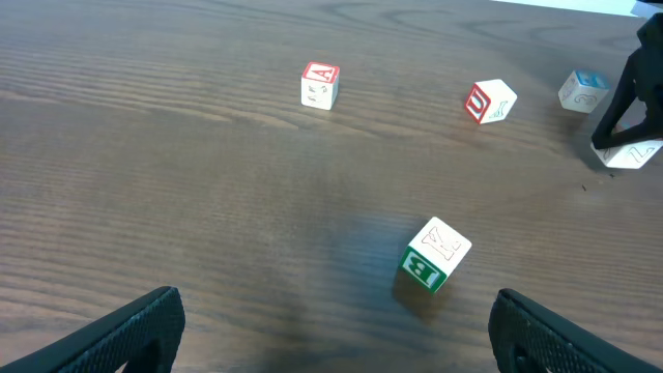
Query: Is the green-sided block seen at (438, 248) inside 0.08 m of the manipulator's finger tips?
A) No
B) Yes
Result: A
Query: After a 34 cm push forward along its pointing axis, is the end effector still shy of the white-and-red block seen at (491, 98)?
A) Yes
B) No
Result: B
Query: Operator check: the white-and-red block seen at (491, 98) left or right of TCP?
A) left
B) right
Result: B
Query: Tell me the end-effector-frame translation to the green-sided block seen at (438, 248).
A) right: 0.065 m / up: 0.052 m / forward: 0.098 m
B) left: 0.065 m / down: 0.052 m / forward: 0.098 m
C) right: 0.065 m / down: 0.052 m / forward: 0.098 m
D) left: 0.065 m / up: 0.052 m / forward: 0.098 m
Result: C
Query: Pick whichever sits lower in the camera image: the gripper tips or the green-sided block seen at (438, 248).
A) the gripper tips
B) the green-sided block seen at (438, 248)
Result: A
